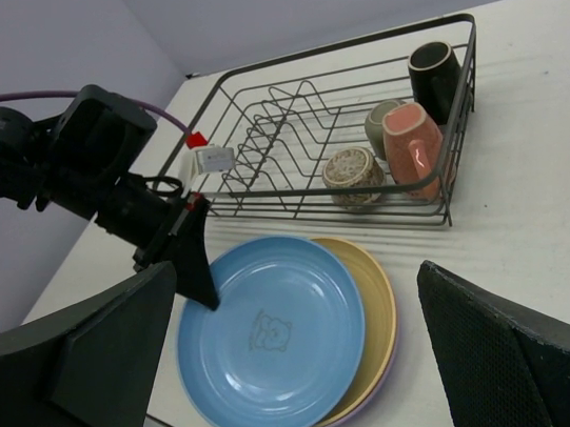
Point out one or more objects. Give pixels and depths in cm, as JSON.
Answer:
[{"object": "purple plate", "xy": [369, 398], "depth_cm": 35.0}]

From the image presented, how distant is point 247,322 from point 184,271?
91mm

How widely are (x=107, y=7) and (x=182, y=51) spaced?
0.600 feet

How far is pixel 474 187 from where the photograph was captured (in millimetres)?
450

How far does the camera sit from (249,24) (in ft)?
2.863

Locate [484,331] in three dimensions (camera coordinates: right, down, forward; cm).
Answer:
(4.7, 2.8, 9.6)

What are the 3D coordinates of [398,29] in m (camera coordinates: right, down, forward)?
(0.141, -0.227, 0.504)

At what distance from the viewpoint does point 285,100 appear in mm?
754

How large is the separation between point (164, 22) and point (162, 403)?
821 millimetres

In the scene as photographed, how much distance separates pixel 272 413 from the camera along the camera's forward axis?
39.2 centimetres

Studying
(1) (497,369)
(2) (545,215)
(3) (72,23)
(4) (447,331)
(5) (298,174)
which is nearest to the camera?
(1) (497,369)

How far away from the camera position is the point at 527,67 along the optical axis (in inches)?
20.05

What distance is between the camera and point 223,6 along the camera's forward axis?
860mm

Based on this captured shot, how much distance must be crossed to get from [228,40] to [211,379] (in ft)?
2.490

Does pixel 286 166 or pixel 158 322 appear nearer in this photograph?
pixel 158 322

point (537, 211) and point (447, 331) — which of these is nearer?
point (447, 331)

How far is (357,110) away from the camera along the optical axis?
63.0 cm

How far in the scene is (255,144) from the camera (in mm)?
708
